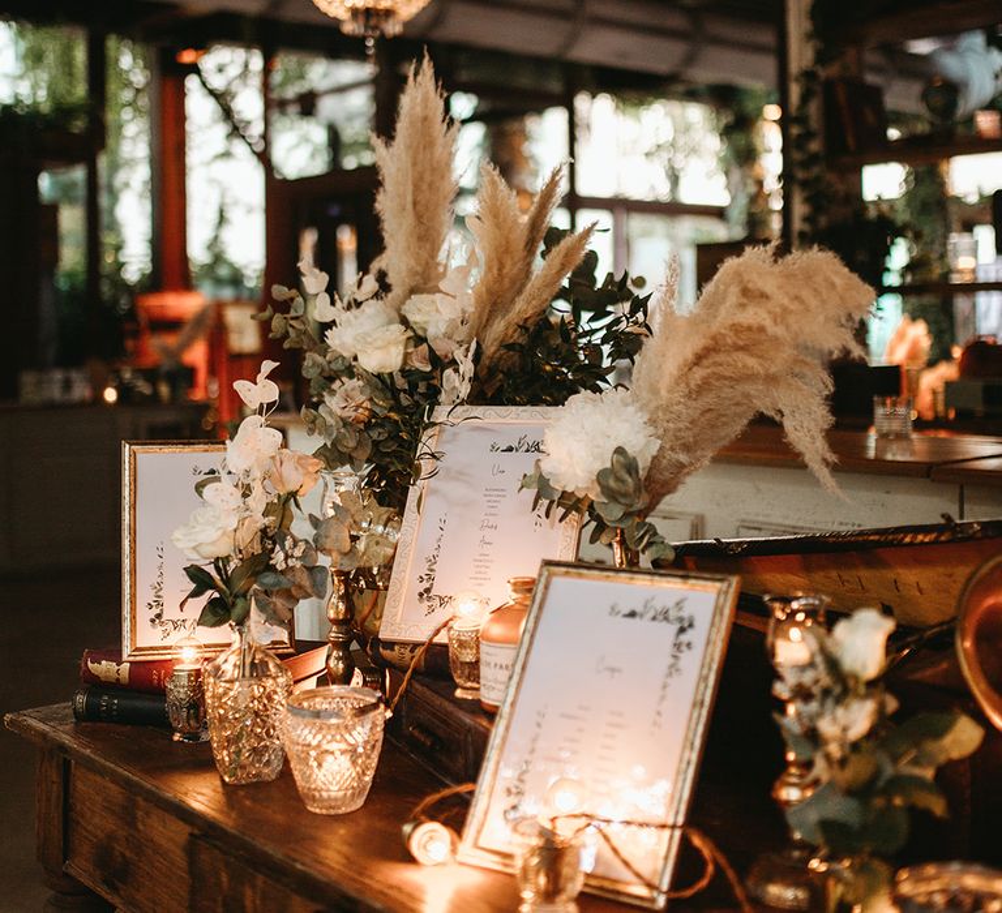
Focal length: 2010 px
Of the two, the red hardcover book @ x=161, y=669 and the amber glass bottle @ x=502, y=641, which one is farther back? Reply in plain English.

Between the red hardcover book @ x=161, y=669 and the amber glass bottle @ x=502, y=641, the more distant from the lens is the red hardcover book.

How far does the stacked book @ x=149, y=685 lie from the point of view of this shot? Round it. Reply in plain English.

The depth of the stacked book @ x=149, y=685 is 183 cm.

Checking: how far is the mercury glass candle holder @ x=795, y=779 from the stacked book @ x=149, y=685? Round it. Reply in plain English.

Between the mercury glass candle holder @ x=795, y=779 and the stacked book @ x=149, y=685, the distance is 67 cm.

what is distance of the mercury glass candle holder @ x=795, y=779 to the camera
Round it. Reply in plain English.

Measured from the camera, the mercury glass candle holder @ x=795, y=779 is 142 cm away.

